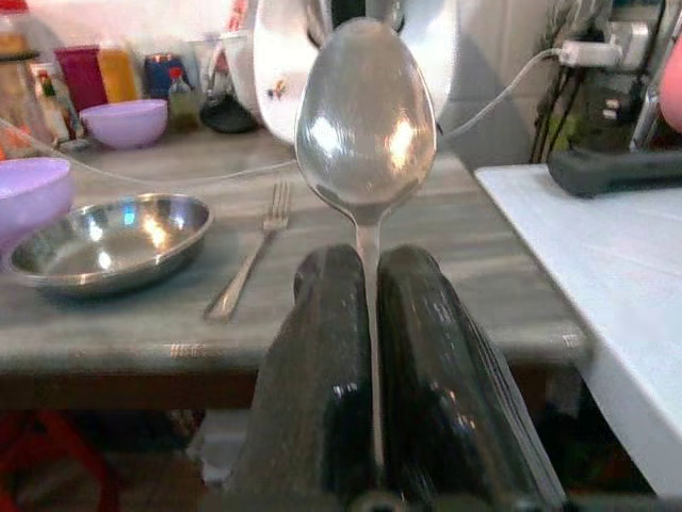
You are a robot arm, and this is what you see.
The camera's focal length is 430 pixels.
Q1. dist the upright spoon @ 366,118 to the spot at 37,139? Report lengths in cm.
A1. Around 70.0 cm.

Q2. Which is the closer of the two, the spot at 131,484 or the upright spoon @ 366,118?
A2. That's the upright spoon @ 366,118.

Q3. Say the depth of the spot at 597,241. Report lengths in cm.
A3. 34.7 cm from the camera.

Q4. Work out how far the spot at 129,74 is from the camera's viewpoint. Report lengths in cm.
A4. Maybe 78.3 cm.

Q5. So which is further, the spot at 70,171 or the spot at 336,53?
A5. The spot at 70,171 lies farther out.

